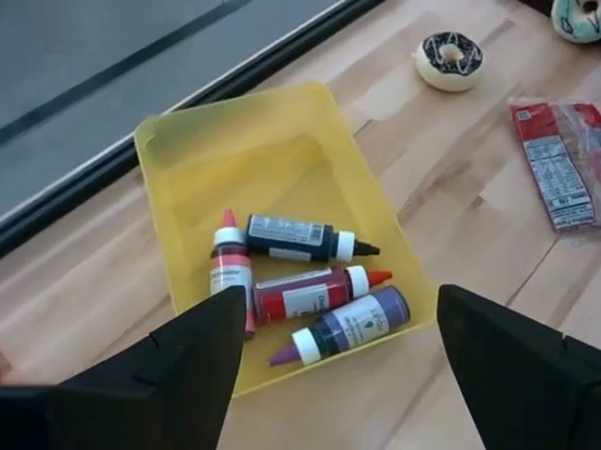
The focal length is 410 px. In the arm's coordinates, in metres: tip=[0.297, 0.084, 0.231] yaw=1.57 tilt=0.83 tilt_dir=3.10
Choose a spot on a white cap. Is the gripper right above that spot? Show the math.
White cap: pixel (306, 344)
Spot straight below the gripper: (308, 392)
Error right in the picture ~ -0.004 m
Error up in the picture ~ 0.032 m
Picture right, in the arm's axes = (cos(yaw), sin(yaw)) = (cos(1.57), sin(1.57)) = (0.001, 1.000)
Picture up, in the arm's axes = (-sin(yaw), cos(yaw)) = (-1.000, 0.001)
Move = error right * picture right + error up * picture up = -0.004 * (0.001, 1.000) + 0.032 * (-1.000, 0.001) = (-0.032, -0.004) m
Goal = tip + move = (0.297, 0.084) + (-0.032, -0.004) = (0.265, 0.080) m
Distance to move = sqrt((-0.032)**2 + (-0.004)**2) = 0.032 m
Lined up (within 0.02 m)? 0.032 >= 0.02, so no
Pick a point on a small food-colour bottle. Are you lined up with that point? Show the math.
Small food-colour bottle: pixel (308, 293)
Spot straight below the gripper: (308, 392)
Error right in the picture ~ -0.002 m
Error up in the picture ~ 0.072 m
Picture right, in the arm's axes = (cos(yaw), sin(yaw)) = (cos(1.57), sin(1.57)) = (0.001, 1.000)
Picture up, in the arm's axes = (-sin(yaw), cos(yaw)) = (-1.000, 0.001)
Move = error right * picture right + error up * picture up = -0.002 * (0.001, 1.000) + 0.072 * (-1.000, 0.001) = (-0.072, -0.002) m
Goal = tip + move = (0.297, 0.084) + (-0.072, -0.002) = (0.225, 0.082) m
Distance to move = sqrt((-0.072)**2 + (-0.002)**2) = 0.072 m
Lined up (within 0.02 m)? 0.072 >= 0.02, so no
